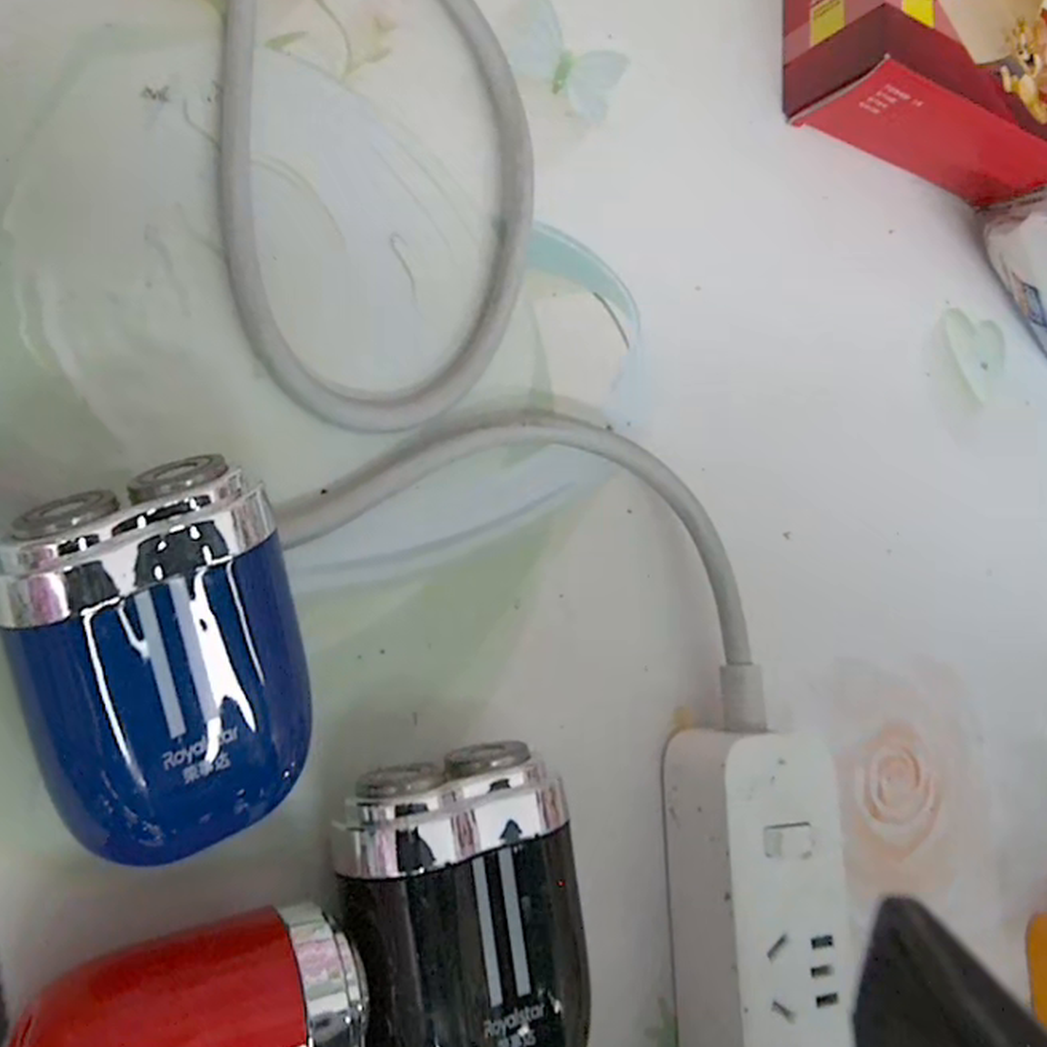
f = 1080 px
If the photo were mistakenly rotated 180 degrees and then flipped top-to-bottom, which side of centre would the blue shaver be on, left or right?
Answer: right
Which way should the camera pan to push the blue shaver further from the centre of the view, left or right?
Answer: right
